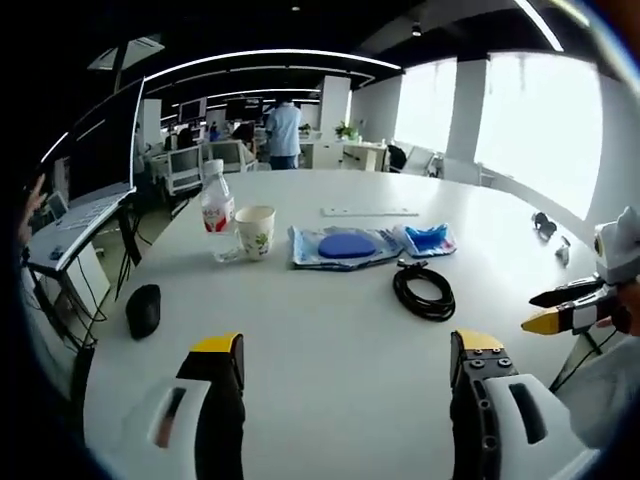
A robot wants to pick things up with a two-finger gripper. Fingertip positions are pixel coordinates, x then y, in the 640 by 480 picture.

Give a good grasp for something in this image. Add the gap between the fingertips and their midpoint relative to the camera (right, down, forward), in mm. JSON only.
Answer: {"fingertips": [[384, 282], [415, 286]], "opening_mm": 54, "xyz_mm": [99, 62, 332]}

